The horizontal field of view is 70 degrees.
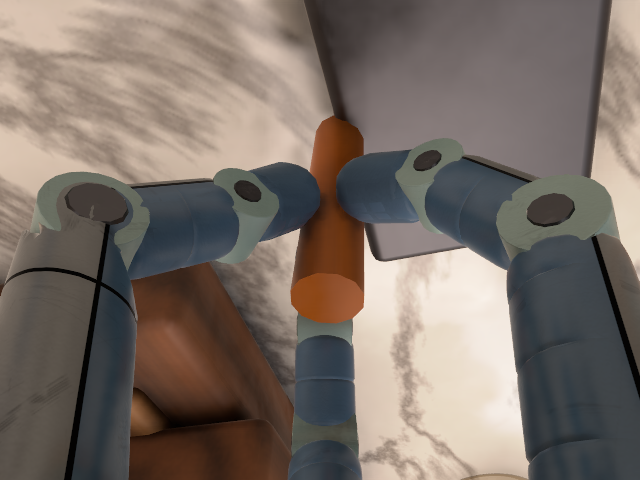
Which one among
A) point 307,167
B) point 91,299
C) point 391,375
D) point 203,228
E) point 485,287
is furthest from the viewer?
point 391,375

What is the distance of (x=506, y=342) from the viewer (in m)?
0.284

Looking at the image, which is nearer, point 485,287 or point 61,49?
point 61,49

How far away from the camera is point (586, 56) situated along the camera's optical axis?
143 millimetres

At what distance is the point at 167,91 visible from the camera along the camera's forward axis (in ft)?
0.610

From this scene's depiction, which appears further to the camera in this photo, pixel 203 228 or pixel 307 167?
pixel 307 167

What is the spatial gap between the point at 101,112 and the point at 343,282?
0.146 m

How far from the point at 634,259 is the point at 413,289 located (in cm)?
11.3

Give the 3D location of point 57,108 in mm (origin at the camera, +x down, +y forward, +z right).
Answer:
(-55, 192, -110)

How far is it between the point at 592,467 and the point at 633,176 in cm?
19.9

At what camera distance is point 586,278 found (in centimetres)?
6.4

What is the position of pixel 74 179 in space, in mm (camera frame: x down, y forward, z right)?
(-10, 79, -42)

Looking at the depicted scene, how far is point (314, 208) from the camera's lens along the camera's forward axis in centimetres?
12.1

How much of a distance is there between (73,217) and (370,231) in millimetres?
135

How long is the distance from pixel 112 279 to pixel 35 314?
0.45 inches

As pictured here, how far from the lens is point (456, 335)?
28.1cm

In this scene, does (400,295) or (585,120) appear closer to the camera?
(585,120)

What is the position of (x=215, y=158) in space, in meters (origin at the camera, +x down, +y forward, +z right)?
(-0.037, 0.206, -0.047)

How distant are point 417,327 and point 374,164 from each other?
18.5cm

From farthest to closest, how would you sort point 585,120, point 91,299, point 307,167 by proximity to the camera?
point 307,167
point 585,120
point 91,299

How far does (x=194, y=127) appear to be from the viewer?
196mm

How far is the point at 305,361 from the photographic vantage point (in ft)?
0.433

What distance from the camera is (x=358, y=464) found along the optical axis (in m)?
0.119
